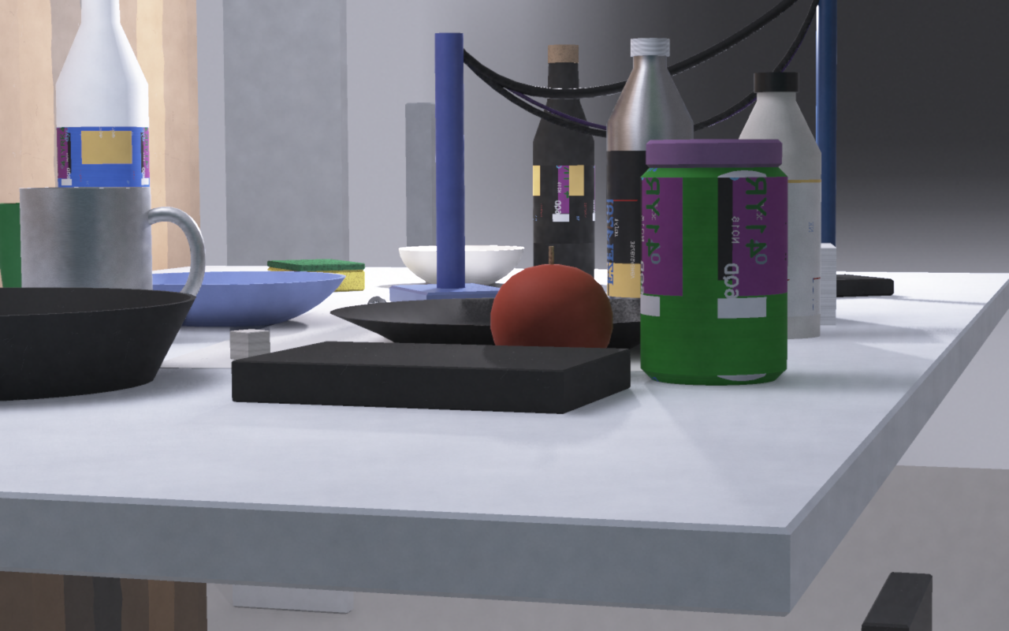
**What's the camera's distance to the box at column 433, row 376? Round it.**
1.0 m

**Is the bowl at column 251, row 297 less than 3 m from the camera?**
yes

**How far back from the lens is the jar at column 713, row 262? Round it.**
1.1 m

**What's the depth of the spot at column 736, row 227 in this frame? Round it.**
1.1 m

**Which sits further from the lens, the spot at column 815, row 172 or the spot at column 824, row 139?**
the spot at column 824, row 139

